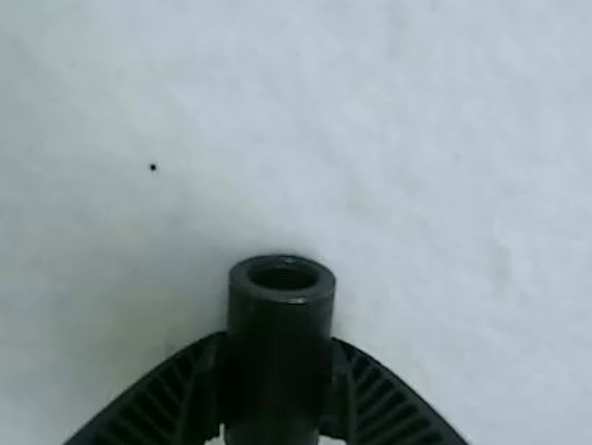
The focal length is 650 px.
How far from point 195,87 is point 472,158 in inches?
2.37

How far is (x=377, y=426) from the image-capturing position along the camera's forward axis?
104 millimetres

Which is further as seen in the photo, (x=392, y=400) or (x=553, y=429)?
(x=553, y=429)

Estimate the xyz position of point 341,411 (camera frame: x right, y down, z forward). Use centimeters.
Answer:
(0.9, 3.6, 12.2)

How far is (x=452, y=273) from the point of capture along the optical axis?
0.150 meters

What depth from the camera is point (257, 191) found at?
14.1cm

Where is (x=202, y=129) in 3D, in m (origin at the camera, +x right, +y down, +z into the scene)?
(-0.019, -0.019, 0.136)

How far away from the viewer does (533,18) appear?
0.434 ft

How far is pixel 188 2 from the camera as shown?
128mm

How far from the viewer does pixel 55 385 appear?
158 mm

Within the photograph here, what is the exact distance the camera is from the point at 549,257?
149 mm

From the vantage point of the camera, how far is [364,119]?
0.452 feet

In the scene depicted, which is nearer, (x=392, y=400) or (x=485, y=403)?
(x=392, y=400)

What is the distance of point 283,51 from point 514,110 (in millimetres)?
49

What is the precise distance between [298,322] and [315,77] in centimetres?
5.0

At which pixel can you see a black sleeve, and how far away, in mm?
(279, 309), 122 mm

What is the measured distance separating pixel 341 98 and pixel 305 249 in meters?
0.034
